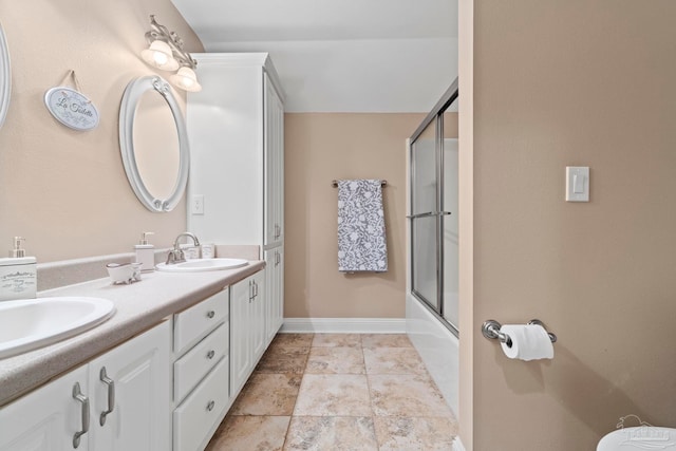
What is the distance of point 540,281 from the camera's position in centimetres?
101

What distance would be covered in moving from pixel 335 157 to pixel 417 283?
1.38 meters

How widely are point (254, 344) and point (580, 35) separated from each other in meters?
2.10

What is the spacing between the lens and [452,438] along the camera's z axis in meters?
1.30

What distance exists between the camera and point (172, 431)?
2.95 ft

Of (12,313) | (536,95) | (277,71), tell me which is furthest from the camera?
(277,71)

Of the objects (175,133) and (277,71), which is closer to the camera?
(175,133)

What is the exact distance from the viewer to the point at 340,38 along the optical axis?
2059mm

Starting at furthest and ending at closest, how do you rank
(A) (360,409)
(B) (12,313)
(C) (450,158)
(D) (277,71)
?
(D) (277,71), (C) (450,158), (A) (360,409), (B) (12,313)

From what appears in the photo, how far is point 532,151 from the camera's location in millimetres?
993

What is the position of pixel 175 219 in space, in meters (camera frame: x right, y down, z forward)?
(-1.03, -0.04, 1.74)

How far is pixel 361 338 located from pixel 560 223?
74.1 inches

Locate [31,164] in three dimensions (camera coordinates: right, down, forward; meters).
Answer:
(-1.05, -0.21, 0.94)

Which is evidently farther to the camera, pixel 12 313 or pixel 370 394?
pixel 370 394

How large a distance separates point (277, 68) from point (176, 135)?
106 centimetres

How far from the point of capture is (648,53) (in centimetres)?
99

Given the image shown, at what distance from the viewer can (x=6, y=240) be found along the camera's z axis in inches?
34.5

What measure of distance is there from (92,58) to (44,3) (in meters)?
0.21

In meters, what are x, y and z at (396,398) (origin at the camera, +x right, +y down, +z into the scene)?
(0.34, 1.00, 1.59)

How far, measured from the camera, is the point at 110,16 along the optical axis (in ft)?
4.18

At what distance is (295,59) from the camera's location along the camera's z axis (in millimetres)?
2219

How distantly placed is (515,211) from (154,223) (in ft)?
5.78

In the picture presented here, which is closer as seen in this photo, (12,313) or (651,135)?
(12,313)
